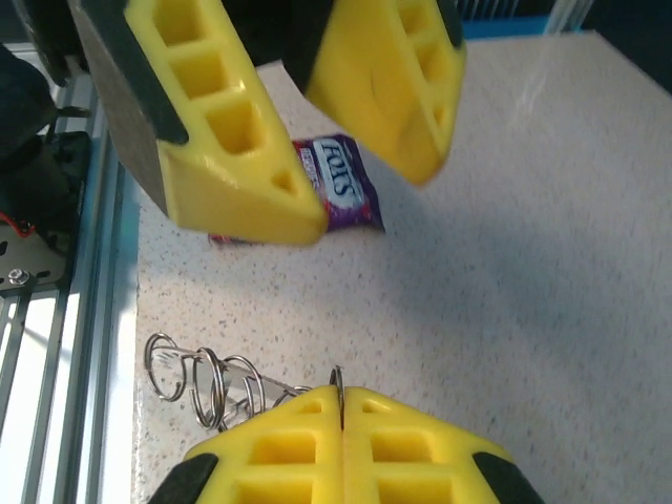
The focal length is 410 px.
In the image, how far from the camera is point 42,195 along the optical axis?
35.0 centimetres

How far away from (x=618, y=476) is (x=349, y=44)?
333 millimetres

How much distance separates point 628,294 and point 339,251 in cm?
26.8

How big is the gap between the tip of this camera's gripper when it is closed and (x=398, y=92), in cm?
8.3

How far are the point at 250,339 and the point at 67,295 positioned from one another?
0.162 metres

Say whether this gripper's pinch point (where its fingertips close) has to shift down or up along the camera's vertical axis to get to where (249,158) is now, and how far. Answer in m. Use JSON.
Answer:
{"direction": "up", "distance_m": 0.056}

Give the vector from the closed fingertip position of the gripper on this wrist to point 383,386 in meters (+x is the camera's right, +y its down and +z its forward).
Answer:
(0.034, 0.065, 0.219)

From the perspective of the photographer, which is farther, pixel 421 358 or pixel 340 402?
pixel 421 358

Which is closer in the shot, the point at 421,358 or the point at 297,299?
the point at 421,358

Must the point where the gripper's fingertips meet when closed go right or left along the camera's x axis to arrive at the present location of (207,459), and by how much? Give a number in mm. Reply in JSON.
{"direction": "left", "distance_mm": 21}

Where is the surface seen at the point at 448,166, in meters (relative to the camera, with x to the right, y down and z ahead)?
(0.125, -0.101, 0.460)

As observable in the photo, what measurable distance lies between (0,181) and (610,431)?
50.4 cm

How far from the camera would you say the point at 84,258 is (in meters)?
0.365

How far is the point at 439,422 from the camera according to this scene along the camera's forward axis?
73 mm

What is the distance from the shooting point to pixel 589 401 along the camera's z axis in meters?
0.314

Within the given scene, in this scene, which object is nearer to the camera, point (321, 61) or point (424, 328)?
point (321, 61)

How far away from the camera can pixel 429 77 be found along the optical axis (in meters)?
0.115

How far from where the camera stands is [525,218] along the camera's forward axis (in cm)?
42.0

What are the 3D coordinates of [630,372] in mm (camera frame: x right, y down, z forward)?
(237, 94, 329)

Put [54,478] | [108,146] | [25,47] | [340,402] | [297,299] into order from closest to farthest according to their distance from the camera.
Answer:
[340,402] < [54,478] < [297,299] < [108,146] < [25,47]

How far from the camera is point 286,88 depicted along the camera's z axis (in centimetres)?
53.1

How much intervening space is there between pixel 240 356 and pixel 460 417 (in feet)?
0.562

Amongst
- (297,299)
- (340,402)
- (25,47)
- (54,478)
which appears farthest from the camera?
(25,47)

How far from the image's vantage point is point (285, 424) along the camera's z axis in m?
0.073

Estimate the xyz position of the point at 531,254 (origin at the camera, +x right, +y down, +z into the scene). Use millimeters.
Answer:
(187, -2, 394)

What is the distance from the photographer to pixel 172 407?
295 millimetres

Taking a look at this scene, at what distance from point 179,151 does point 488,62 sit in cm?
63.3
